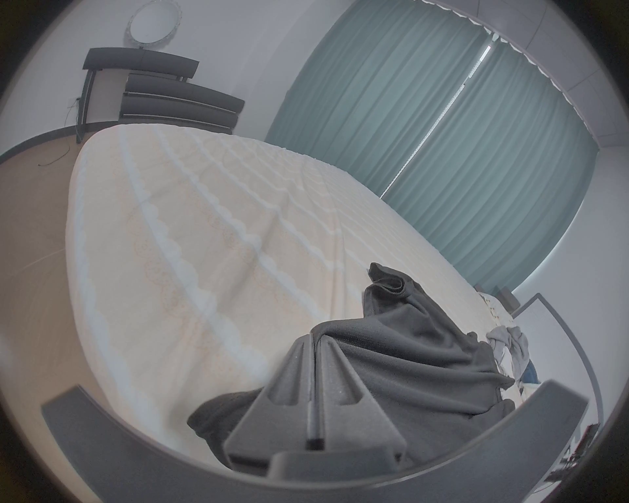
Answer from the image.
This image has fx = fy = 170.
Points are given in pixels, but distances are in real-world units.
Q: What distance is there between the spot at (220, 146) and the spot at (428, 141)? Reply in plain English.
A: Around 65 inches.
Q: What distance is there between the spot at (275, 241) and the spot at (414, 183)? Reply in plain English.
A: Around 63 inches.
Q: What distance is there between the spot at (212, 156) and the spot at (348, 132)? Reply in plain English.
A: Around 65 inches.
Q: When you look at this picture and think about how far things are from the camera, which would you say is nearer, the spot at (220, 146) or the spot at (348, 132)? Reply in plain English.
A: That would be the spot at (220, 146).
Q: For this photo, is the spot at (212, 156) or the spot at (275, 241) closer to the camera? Reply in plain English.
A: I'd say the spot at (275, 241).
